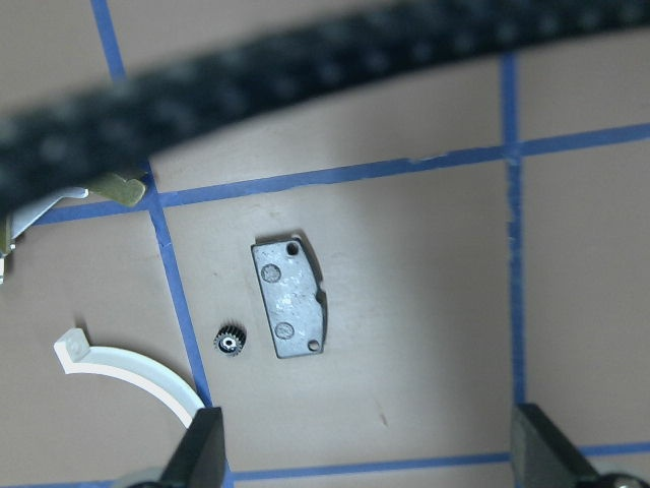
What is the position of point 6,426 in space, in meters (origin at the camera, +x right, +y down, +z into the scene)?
(-0.273, 0.154, 0.398)

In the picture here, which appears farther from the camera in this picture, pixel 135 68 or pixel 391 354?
pixel 391 354

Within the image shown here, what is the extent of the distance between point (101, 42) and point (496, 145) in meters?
0.258

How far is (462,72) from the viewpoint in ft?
0.941

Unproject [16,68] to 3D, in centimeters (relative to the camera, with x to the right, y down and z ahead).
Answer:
(-20.3, -11.6, 30.5)

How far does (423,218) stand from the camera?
0.317 m

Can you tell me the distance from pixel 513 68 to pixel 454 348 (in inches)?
7.62

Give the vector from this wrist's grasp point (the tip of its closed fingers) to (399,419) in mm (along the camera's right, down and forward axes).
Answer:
(44, 78, 209)

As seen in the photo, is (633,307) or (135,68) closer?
(135,68)

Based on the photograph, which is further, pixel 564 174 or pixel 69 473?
pixel 69 473

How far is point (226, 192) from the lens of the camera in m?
0.321

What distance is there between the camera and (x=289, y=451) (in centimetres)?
38.7

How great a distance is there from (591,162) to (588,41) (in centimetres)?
7.2

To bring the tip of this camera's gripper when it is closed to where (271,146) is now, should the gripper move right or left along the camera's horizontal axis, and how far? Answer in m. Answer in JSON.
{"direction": "left", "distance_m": 0.049}

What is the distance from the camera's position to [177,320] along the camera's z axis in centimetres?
35.5

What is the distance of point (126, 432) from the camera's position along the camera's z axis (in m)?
0.393

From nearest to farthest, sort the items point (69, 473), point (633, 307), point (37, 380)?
point (633, 307), point (37, 380), point (69, 473)

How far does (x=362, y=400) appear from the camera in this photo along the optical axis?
0.366m

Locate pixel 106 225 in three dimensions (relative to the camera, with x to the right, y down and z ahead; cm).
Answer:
(-15.8, -1.5, 33.5)

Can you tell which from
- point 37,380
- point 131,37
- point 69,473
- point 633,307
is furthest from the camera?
point 69,473

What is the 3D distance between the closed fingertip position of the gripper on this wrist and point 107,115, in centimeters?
16.9

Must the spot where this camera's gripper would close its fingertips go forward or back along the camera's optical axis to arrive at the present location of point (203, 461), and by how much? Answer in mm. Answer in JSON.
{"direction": "back", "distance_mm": 37}

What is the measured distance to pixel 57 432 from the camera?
0.397 metres

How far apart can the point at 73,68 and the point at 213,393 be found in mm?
254

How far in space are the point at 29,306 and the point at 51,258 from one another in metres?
0.047

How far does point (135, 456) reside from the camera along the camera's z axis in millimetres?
400

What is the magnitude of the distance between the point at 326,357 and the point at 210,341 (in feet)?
0.292
